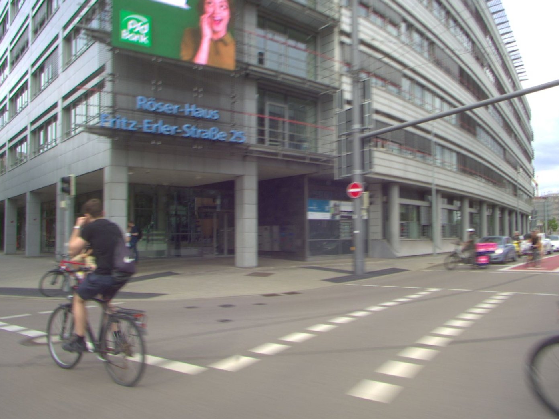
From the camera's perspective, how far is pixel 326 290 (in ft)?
38.9

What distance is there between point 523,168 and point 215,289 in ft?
187

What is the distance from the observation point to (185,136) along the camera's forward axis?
572 inches

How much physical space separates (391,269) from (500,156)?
30.5 m

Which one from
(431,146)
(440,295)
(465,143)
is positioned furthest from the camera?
(465,143)

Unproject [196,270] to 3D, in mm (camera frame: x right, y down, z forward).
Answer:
(-3419, 2413, 16346)

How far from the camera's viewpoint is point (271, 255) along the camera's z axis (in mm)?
22247

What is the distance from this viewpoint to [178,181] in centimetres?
1886

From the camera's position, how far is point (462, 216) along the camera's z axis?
31.3 meters

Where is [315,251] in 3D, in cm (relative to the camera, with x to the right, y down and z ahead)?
(189, 215, 2060)

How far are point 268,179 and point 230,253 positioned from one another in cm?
568

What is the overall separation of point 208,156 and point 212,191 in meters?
7.39

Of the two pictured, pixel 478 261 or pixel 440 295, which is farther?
pixel 478 261

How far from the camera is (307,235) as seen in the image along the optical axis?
2032 cm

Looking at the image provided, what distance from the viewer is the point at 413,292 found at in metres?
10.9

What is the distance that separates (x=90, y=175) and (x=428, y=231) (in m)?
21.4

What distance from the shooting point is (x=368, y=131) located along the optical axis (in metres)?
16.1

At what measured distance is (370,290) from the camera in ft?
38.1

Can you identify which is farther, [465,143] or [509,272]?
[465,143]

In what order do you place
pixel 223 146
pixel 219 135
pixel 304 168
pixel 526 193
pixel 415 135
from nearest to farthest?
pixel 223 146
pixel 219 135
pixel 304 168
pixel 415 135
pixel 526 193

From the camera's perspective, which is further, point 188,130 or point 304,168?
point 304,168

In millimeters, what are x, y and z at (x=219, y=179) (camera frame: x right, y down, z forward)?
(-2744, -1341, 18192)

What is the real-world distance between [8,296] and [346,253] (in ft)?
51.6
